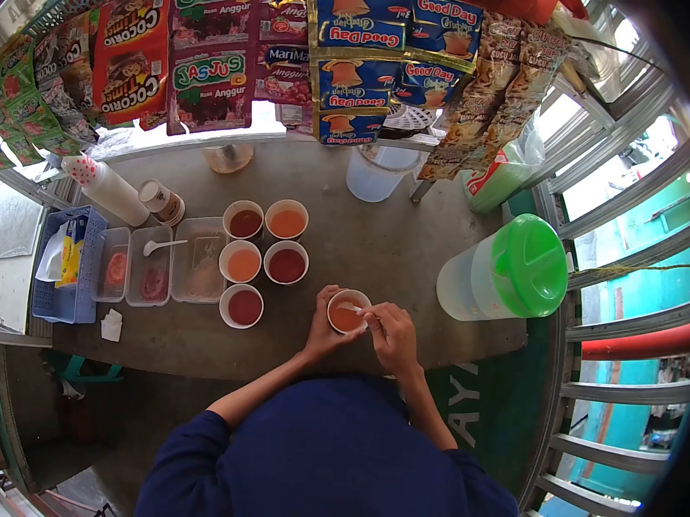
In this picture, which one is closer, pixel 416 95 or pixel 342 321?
pixel 416 95

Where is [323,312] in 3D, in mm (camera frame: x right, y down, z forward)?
(-36, 89, 433)

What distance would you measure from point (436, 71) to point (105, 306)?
2.451 feet

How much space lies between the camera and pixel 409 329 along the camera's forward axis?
366 millimetres

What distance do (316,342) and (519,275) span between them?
0.335m

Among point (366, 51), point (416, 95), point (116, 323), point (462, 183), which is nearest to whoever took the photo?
point (366, 51)

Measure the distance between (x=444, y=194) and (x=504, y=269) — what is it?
1.167 feet

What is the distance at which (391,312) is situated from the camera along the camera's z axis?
1.232 feet

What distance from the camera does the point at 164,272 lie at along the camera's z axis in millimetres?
466

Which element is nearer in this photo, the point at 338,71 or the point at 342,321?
the point at 338,71

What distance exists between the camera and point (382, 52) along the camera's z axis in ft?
0.620

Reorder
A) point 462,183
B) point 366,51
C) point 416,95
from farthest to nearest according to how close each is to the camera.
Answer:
1. point 462,183
2. point 416,95
3. point 366,51

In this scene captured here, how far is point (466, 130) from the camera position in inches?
11.90

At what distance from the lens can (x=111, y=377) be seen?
35.07 inches

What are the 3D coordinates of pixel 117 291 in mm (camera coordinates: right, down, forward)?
(-510, 73, 435)

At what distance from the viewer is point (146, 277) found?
0.455 m

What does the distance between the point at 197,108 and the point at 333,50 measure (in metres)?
0.128

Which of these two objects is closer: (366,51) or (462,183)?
(366,51)

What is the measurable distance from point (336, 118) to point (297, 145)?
0.341 metres

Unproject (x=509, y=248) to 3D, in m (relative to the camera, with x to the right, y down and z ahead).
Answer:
(0.234, -0.015, 0.324)

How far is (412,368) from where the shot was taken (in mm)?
357

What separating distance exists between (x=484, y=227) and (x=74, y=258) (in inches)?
39.98

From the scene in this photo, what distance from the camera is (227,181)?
1.836 feet
